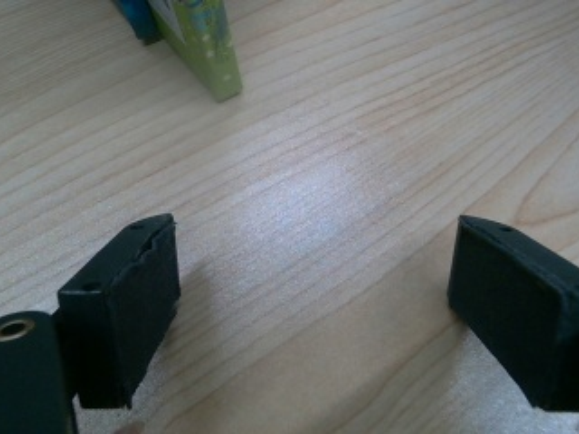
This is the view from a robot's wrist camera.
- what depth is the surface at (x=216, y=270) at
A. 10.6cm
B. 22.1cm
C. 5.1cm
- A
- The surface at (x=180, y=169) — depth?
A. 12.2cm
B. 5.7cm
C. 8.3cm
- A
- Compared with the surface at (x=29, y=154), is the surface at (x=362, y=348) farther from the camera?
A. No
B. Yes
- A
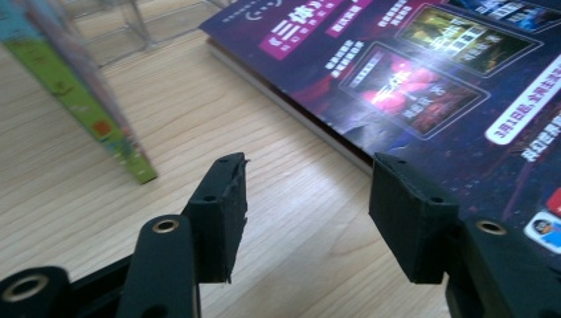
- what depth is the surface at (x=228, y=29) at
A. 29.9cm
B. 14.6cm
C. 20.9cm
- C
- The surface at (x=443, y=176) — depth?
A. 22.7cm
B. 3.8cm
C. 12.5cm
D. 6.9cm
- C
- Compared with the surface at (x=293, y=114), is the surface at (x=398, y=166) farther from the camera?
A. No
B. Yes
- A
